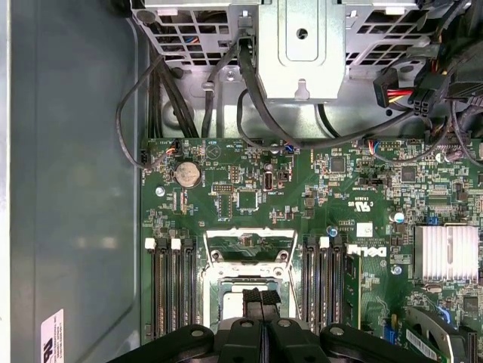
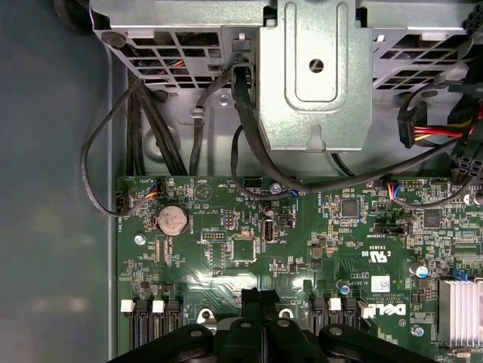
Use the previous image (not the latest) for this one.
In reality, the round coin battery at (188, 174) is 23 millimeters wide.
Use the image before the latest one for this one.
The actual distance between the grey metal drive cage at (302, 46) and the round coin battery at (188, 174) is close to 129 millimeters.
